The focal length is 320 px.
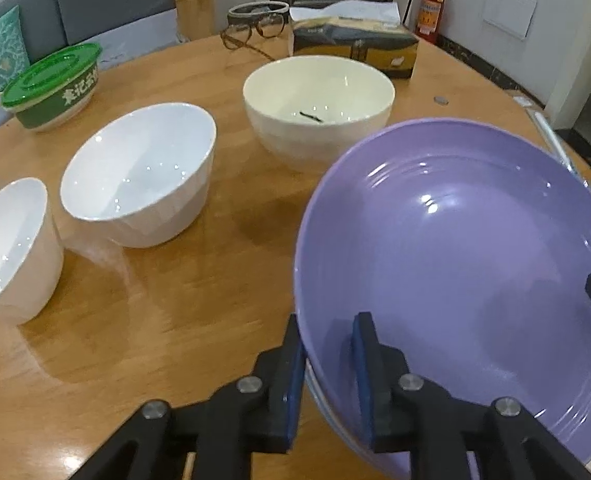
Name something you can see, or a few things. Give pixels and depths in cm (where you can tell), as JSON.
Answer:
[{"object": "green-lidded container", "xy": [55, 89]}, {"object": "large purple plate", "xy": [463, 253], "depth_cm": 15.7}, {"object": "tissue box", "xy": [354, 42], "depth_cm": 31.7}, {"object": "cream bowl", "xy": [318, 112], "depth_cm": 28.8}, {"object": "smaller white bowl", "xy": [3, 253]}]

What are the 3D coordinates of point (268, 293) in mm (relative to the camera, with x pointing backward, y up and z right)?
(-196, -33, -17)

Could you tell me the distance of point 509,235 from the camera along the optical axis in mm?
158

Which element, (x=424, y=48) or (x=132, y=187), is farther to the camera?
(x=424, y=48)

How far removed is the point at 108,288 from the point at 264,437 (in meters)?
0.18

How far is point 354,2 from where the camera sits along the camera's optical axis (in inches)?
13.10

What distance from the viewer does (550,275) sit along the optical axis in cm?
14.5

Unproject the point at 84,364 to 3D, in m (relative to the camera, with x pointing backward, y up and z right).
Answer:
(-0.166, -0.080, -0.142)

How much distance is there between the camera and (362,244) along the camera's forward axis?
0.494 feet

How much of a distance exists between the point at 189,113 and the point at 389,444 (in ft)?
0.77

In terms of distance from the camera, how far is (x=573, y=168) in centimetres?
26.7

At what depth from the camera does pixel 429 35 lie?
1.56 m

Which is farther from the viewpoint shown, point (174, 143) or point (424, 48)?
point (424, 48)

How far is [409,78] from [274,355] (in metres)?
0.41

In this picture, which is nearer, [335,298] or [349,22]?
[335,298]

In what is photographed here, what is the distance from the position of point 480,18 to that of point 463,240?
1899mm

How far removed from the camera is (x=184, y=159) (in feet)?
0.77

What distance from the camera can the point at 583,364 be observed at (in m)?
0.12
